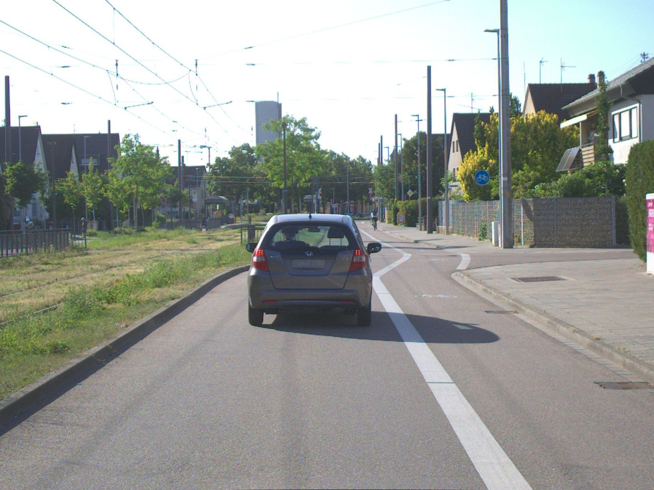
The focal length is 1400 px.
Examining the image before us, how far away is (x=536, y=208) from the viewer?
54.6 meters

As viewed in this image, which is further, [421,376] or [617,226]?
[617,226]

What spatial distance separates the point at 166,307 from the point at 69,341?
23.4ft

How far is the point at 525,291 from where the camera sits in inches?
990

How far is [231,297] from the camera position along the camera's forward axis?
2522cm

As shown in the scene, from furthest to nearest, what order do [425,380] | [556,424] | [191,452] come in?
[425,380] > [556,424] > [191,452]

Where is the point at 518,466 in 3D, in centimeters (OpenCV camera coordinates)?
(122, 140, 889)

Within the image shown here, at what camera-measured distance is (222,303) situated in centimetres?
2397

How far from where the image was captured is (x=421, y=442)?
989cm

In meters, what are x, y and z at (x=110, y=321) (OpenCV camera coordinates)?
(-2.89, 1.02, 18.71)

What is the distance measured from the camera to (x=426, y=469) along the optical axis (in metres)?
8.89

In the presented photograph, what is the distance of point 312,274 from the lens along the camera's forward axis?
17833 mm

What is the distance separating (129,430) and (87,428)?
38 cm

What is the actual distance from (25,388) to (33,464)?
262cm

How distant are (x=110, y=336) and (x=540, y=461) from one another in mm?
8310

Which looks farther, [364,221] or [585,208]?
[585,208]

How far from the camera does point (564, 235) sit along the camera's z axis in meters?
52.6

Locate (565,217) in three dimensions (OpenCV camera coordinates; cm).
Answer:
(898, -103, 5250)

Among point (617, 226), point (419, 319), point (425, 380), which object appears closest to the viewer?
point (425, 380)

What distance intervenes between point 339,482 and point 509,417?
9.97 feet

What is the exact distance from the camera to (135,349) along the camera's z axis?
15.9 m

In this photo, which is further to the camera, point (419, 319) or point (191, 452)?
point (419, 319)

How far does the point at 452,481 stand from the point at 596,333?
9030mm
